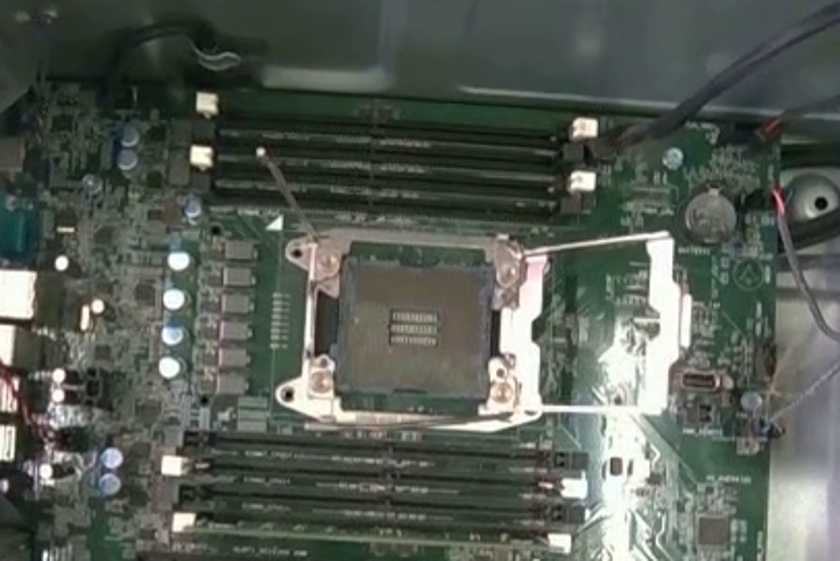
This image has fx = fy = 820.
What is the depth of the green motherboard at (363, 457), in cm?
31.9
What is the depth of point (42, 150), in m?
0.318
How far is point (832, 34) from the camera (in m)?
0.252
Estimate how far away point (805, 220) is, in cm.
33.6
